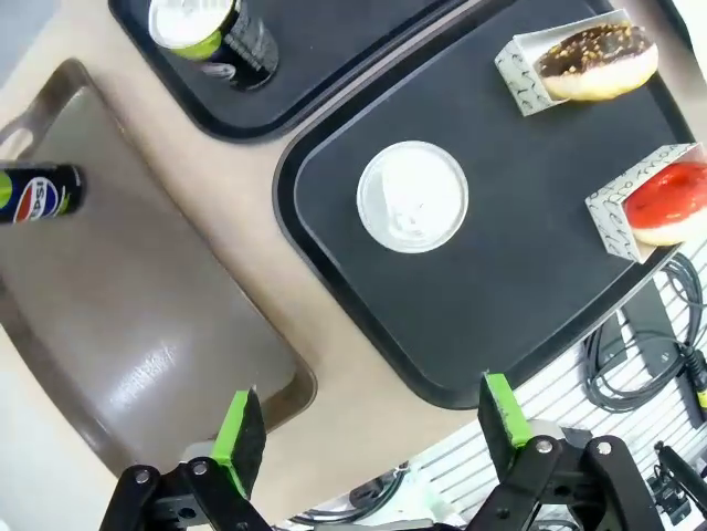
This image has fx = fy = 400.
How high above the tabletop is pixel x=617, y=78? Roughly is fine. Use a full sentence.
Measured up from the tabletop, pixel x=617, y=78 is at 9cm.
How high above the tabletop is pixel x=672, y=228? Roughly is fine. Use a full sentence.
Measured up from the tabletop, pixel x=672, y=228 is at 8cm.
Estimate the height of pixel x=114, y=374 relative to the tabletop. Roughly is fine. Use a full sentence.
Relative to the tabletop, the height of pixel x=114, y=374 is 0cm.
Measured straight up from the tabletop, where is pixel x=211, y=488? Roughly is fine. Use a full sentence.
Measured up from the tabletop, pixel x=211, y=488 is at 24cm.
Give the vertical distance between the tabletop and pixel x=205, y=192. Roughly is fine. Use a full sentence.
Pixel x=205, y=192 is 0cm above the tabletop.
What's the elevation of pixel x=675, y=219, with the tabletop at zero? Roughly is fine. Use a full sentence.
Pixel x=675, y=219 is 8cm above the tabletop.
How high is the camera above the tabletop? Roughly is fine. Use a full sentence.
The camera is 30cm above the tabletop.
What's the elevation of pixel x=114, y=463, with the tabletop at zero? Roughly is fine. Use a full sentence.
Relative to the tabletop, the height of pixel x=114, y=463 is 2cm.
